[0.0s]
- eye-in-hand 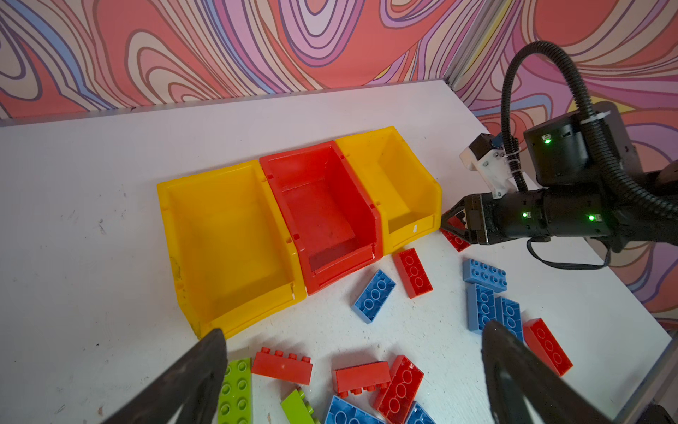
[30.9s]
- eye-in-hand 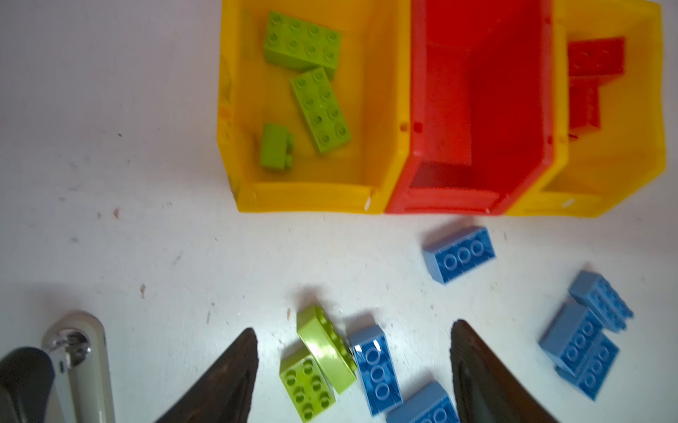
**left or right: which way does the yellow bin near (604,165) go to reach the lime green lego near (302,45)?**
Left

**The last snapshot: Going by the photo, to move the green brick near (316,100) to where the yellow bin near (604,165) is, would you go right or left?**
Right

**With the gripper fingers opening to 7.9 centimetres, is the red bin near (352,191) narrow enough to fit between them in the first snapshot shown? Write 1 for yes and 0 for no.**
0

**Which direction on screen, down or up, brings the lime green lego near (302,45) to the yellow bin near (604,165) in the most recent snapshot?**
Down

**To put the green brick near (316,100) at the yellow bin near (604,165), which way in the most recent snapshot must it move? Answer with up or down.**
Down

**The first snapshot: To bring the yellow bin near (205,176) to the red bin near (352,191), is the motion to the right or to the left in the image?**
Right

